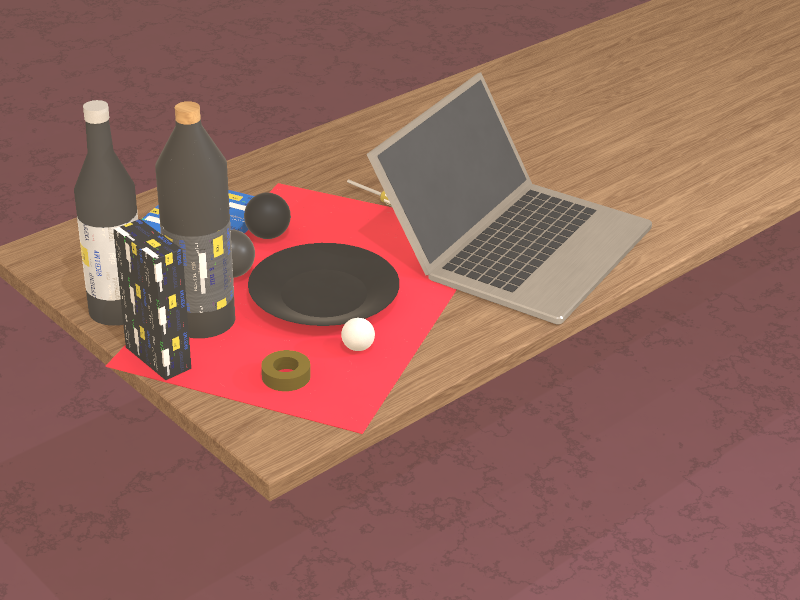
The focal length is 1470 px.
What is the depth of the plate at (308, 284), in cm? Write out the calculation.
True size ≈ 20.4 cm
Opposite edges: (248, 284), (399, 284)
Apparent size = 399 - 248 = 151 px
Distance from the camera = focal length × true size / apparent size = 1470 × 20.4 / 151 = 198.6 cm
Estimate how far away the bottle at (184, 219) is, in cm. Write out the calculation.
True size ≈ 8.5 cm
Opposite edges: (160, 222), (229, 216)
Apparent size = √((229 - 160)² + (222 - 216)²) = 69 px
Distance from the camera = focal length × true size / apparent size = 1470 × 8.5 / 69 = 181.1 cm
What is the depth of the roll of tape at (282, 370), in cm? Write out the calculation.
True size ≈ 5.8 cm
Opposite edges: (262, 370), (309, 370)
Apparent size = 309 - 262 = 47 px
Distance from the camera = focal length × true size / apparent size = 1470 × 5.8 / 47 = 181.4 cm
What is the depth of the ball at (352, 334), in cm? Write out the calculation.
True size ≈ 4.2 cm
Opposite edges: (341, 334), (374, 334)
Apparent size = 374 - 341 = 33 px
Distance from the camera = focal length × true size / apparent size = 1470 × 4.2 / 33 = 187.1 cm
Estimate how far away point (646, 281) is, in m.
2.04
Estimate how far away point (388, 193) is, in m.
1.99
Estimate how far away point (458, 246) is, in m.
2.08
